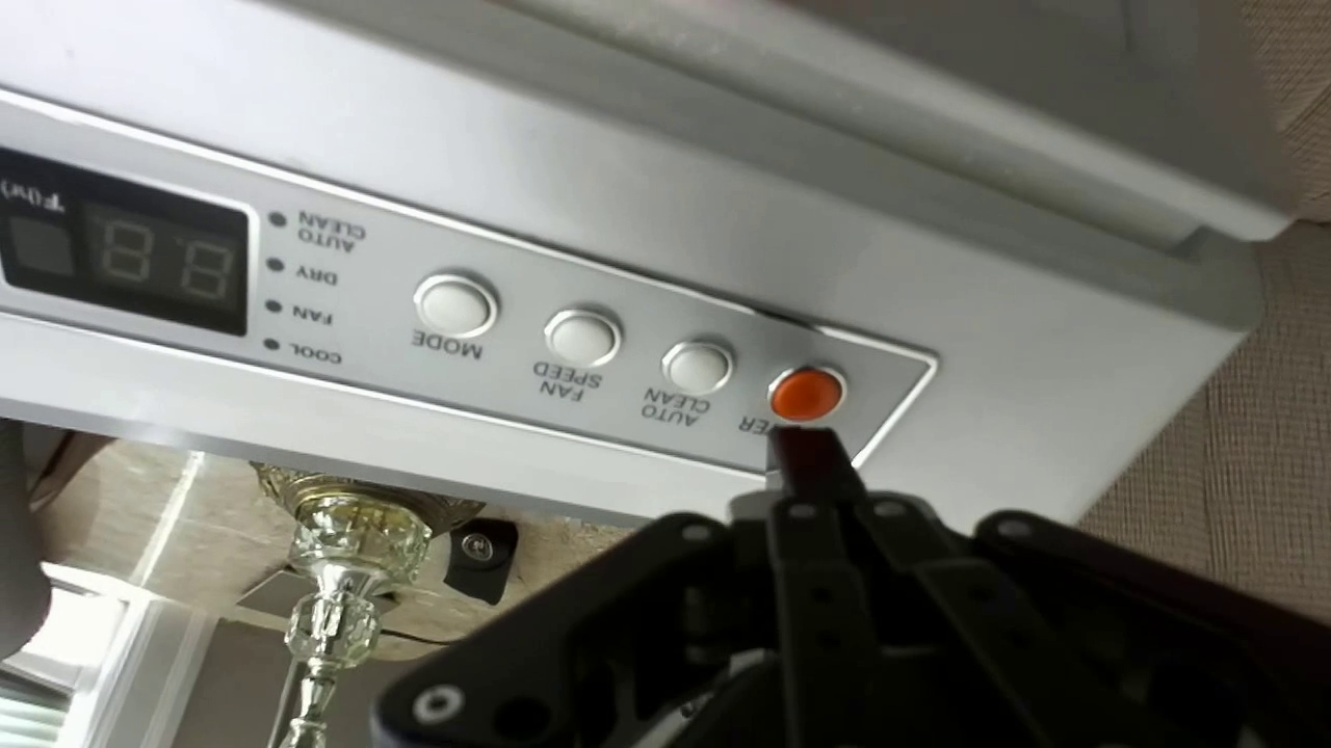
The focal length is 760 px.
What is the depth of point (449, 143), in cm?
12.7
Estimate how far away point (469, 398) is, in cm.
16.5
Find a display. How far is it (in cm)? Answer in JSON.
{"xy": [112, 242], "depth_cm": 13.4}
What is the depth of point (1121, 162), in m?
0.15
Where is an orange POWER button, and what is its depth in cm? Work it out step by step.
Location: (811, 388)
Edge pixels: (770, 394), (843, 394)
Apparent span = 843 - 770 = 73 px
True span: about 1.7 cm
Depth = focal length * true span / apparent span = 760 * 1.7 / 73 = 17.7 cm
